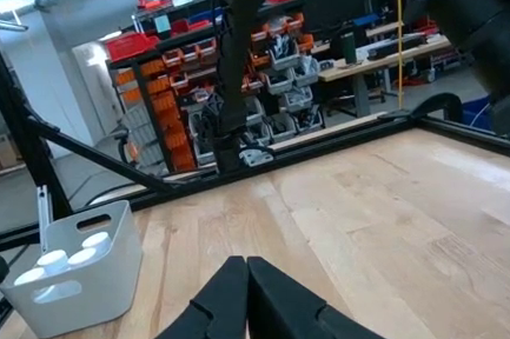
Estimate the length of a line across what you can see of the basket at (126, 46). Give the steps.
Actual span ≈ 33.6 cm
Opposite edges: (109, 51), (155, 36)
Span in pixels = √((155 - 109)² + (51 - 36)²) = 48 px
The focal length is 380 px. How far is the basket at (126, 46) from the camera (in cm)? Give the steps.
Distance from the camera = focal length · actual span / span in pixels = 380 · 33.6 / 48 = 266.0 cm
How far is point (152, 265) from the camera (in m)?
0.551
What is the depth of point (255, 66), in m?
2.529
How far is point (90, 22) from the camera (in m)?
5.079
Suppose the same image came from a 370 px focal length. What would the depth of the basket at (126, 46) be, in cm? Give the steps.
Distance from the camera = focal length · actual span / span in pixels = 370 · 33.6 / 48 = 259.0 cm
